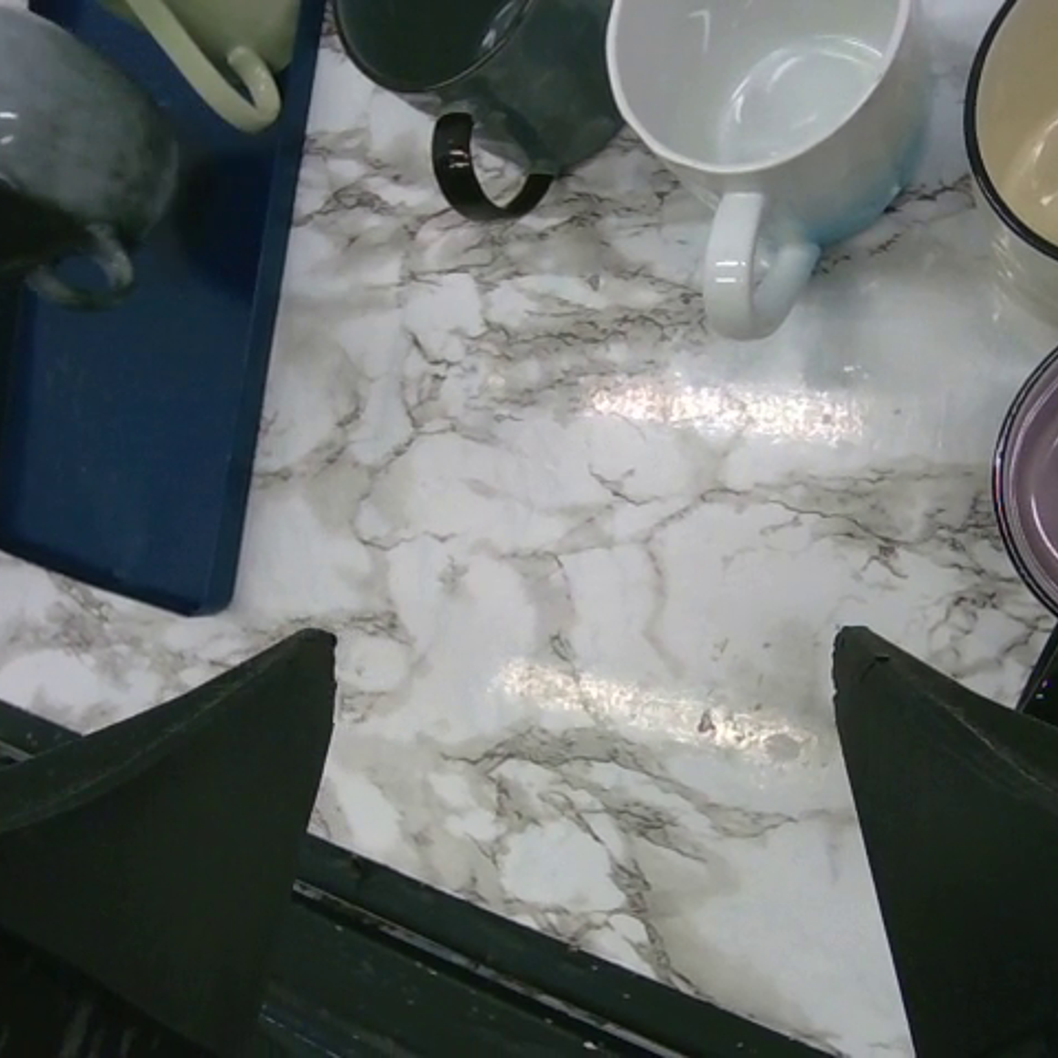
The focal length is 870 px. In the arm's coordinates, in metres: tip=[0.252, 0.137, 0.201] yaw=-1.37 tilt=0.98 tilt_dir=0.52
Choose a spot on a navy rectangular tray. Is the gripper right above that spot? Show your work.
Navy rectangular tray: pixel (117, 417)
Where the gripper would land: (817, 603)
Offset right in the picture ≈ -0.382 m
Offset up in the picture ≈ 0.100 m
Picture right, in the arm's axes = (cos(yaw), sin(yaw)) = (cos(-1.37), sin(-1.37)) = (0.199, -0.980)
Picture up, in the arm's axes = (-sin(yaw), cos(yaw)) = (0.980, 0.199)
Move = offset right × picture right + offset up × picture up = -0.382 × (0.199, -0.980) + 0.100 × (0.980, 0.199) = (0.022, 0.394) m
Target = tip + move = (0.252, 0.137) + (0.022, 0.394) = (0.274, 0.531) m
Distance to move = √(0.022² + 0.394²) = 0.395 m
Lined up (within 0.02 m)? 0.395 ≥ 0.02, so no
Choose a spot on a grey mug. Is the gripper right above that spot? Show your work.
Grey mug: pixel (9, 98)
Where the gripper would land: (817, 603)
Offset right in the picture ≈ -0.285 m
Offset up in the picture ≈ 0.201 m
Picture right, in the arm's axes = (cos(yaw), sin(yaw)) = (cos(-1.37), sin(-1.37)) = (0.199, -0.980)
Picture up, in the arm's axes = (-sin(yaw), cos(yaw)) = (0.980, 0.199)
Move = offset right × picture right + offset up × picture up = -0.285 × (0.199, -0.980) + 0.201 × (0.980, 0.199) = (0.140, 0.319) m
Target = tip + move = (0.252, 0.137) + (0.140, 0.319) = (0.392, 0.456) m
Distance to move = √(0.140² + 0.319²) = 0.348 m
Lined up (within 0.02 m)? 0.348 ≥ 0.02, so no
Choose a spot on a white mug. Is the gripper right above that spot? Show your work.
White mug: pixel (783, 109)
Where the gripper would land: (817, 603)
Offset right in the picture ≈ -0.006 m
Offset up in the picture ≈ 0.185 m
Picture right, in the arm's axes = (cos(yaw), sin(yaw)) = (cos(-1.37), sin(-1.37)) = (0.199, -0.980)
Picture up, in the arm's axes = (-sin(yaw), cos(yaw)) = (0.980, 0.199)
Move = offset right × picture right + offset up × picture up = -0.006 × (0.199, -0.980) + 0.185 × (0.980, 0.199) = (0.180, 0.043) m
Target = tip + move = (0.252, 0.137) + (0.180, 0.043) = (0.432, 0.180) m
Distance to move = √(0.180² + 0.043²) = 0.185 m
Lined up (within 0.02 m)? 0.185 ≥ 0.02, so no
